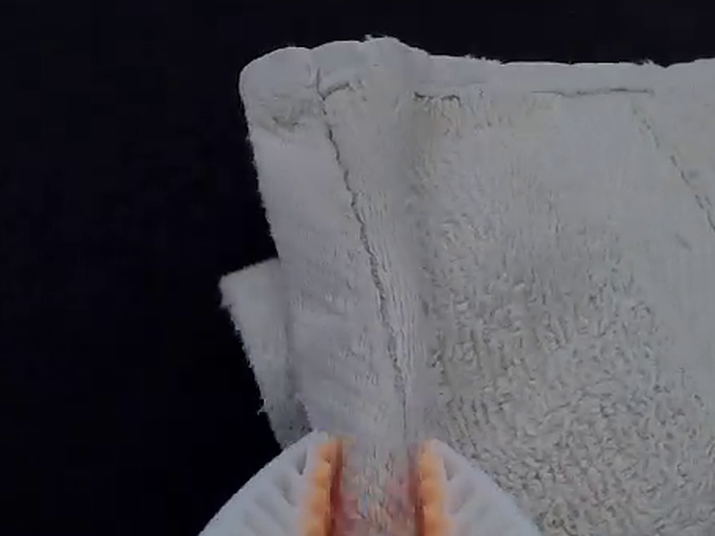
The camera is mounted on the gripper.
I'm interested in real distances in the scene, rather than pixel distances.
Going straight from the spot at (234, 66) to the spot at (40, 164) covers 0.051 metres.
In camera coordinates, the spot at (68, 222) has a depth of 0.175 metres.
In camera coordinates, the spot at (456, 38) has a depth of 0.206 metres.
Looking through the camera, the spot at (43, 219) is about 0.175 metres away.
In camera coordinates, the spot at (90, 249) has a depth of 0.172 metres.
By my estimate, the spot at (87, 142) is 0.184 metres from the camera.
